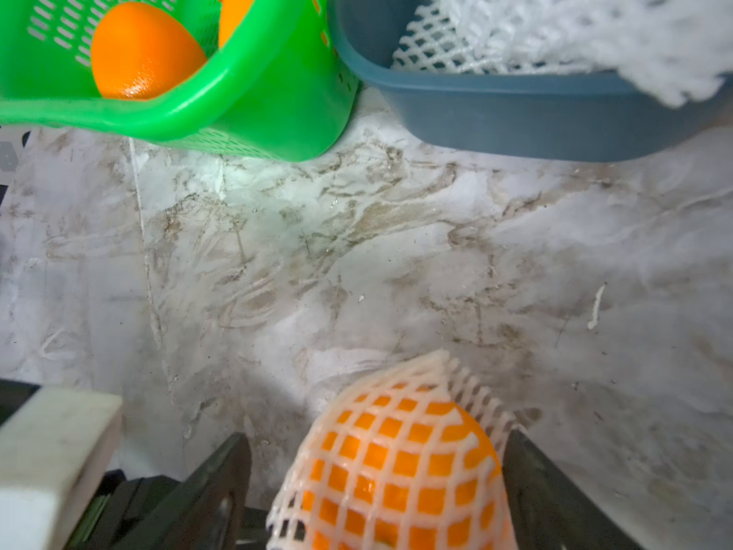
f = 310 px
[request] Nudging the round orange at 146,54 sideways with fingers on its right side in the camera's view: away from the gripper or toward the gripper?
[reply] away from the gripper
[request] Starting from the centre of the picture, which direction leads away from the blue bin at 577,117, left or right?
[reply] left
